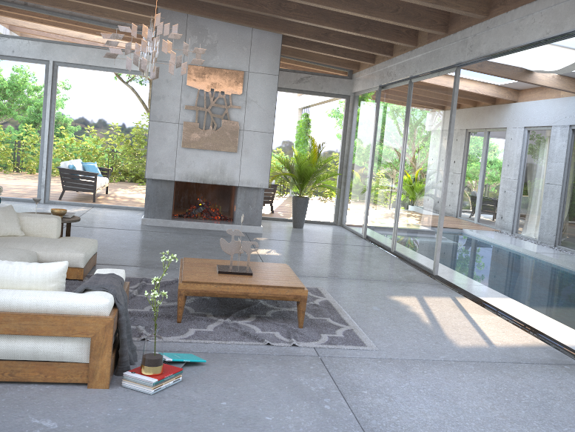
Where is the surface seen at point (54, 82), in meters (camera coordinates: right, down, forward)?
(-4.37, -2.50, 12.50)

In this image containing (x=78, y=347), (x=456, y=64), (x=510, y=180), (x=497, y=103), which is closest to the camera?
(x=78, y=347)

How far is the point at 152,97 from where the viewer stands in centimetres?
1074

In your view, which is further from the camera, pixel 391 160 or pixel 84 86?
pixel 84 86

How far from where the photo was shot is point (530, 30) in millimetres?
6252

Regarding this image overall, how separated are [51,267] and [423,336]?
3094mm

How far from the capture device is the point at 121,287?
433 cm

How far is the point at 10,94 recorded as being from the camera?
12453 millimetres

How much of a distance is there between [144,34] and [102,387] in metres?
2.87

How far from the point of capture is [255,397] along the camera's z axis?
3899 mm

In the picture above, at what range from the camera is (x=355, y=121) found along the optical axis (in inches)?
514

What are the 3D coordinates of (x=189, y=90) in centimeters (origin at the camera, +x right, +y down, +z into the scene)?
(-161, -205, 1082)

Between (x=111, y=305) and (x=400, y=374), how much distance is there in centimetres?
200

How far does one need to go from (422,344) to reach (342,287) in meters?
2.06

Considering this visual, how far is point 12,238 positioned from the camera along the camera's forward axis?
669cm

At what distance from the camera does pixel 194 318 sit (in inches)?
214

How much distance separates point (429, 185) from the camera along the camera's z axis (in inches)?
355

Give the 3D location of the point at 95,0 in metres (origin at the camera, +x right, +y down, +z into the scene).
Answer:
(-3.16, -3.54, 10.89)

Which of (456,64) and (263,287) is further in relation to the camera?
(456,64)

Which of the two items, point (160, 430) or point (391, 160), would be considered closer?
point (160, 430)

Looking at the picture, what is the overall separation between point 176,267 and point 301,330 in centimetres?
263

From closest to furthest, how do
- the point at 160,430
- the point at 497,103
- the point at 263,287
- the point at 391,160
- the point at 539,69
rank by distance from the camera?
the point at 160,430 < the point at 263,287 < the point at 391,160 < the point at 539,69 < the point at 497,103

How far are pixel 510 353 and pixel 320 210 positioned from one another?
8.45 meters
